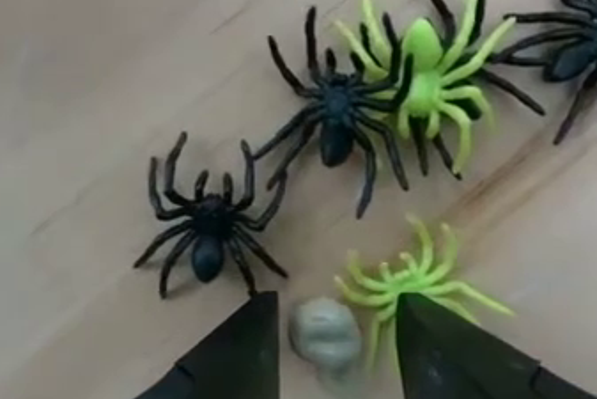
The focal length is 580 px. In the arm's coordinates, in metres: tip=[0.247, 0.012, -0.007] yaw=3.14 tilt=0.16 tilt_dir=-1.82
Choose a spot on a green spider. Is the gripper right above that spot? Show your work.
Green spider: at (443, 96)
Going straight down, the gripper lands at: (341, 317)
Gap right in the image ~ 0.016 m
Gap up in the image ~ 0.041 m
Image right, in the arm's axes = (cos(yaw), sin(yaw)) = (cos(3.14), sin(3.14)) = (-1.000, 0.002)
Image up, in the arm's axes = (-sin(yaw), cos(yaw)) = (-0.002, -1.000)
Move = gap right * image right + gap up * image up = 0.016 * (-1.000, 0.002) + 0.041 * (-0.002, -1.000) = (-0.016, -0.041) m
New position = tip + move = (0.247, 0.012) + (-0.016, -0.041) = (0.231, -0.029) m
Length of the move = sqrt((-0.016)**2 + (-0.041)**2) = 0.044 m
Lined up (within 0.02 m)? 0.044 >= 0.02, so no
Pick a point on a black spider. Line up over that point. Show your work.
Black spider: at (218, 227)
Going straight down, the gripper lands at: (341, 317)
Gap right in the image ~ -0.023 m
Gap up in the image ~ 0.018 m
Image right, in the arm's axes = (cos(yaw), sin(yaw)) = (cos(3.14), sin(3.14)) = (-1.000, 0.002)
Image up, in the arm's axes = (-sin(yaw), cos(yaw)) = (-0.002, -1.000)
Move = gap right * image right + gap up * image up = -0.023 * (-1.000, 0.002) + 0.018 * (-0.002, -1.000) = (0.023, -0.018) m
New position = tip + move = (0.247, 0.012) + (0.023, -0.018) = (0.270, -0.006) m
Length of the move = sqrt(0.023**2 + (-0.018)**2) = 0.029 m
Lined up before the move (within 0.02 m)? 0.029 >= 0.02, so no
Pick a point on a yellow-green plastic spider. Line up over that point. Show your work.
Yellow-green plastic spider: at (418, 277)
Going straight down, the gripper lands at: (341, 317)
Gap right in the image ~ 0.015 m
Gap up in the image ~ 0.007 m
Image right, in the arm's axes = (cos(yaw), sin(yaw)) = (cos(3.14), sin(3.14)) = (-1.000, 0.002)
Image up, in the arm's axes = (-sin(yaw), cos(yaw)) = (-0.002, -1.000)
Move = gap right * image right + gap up * image up = 0.015 * (-1.000, 0.002) + 0.007 * (-0.002, -1.000) = (-0.015, -0.007) m
New position = tip + move = (0.247, 0.012) + (-0.015, -0.007) = (0.232, 0.005) m
Length of the move = sqrt((-0.015)**2 + (-0.007)**2) = 0.017 m
Lined up before the move (within 0.02 m)? 0.017 < 0.02, so yes
